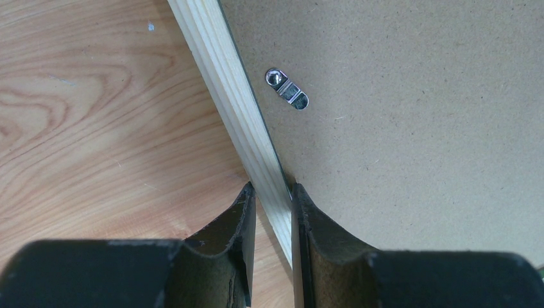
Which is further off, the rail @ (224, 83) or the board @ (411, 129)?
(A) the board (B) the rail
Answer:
A
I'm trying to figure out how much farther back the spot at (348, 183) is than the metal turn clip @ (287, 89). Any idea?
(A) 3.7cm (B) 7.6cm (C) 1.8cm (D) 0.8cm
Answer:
A
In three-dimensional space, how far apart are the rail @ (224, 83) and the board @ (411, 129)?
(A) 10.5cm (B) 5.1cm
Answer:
A
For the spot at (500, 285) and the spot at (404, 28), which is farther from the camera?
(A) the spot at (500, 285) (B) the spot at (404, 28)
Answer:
B
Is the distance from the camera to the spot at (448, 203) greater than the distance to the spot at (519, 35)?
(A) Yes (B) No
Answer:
A
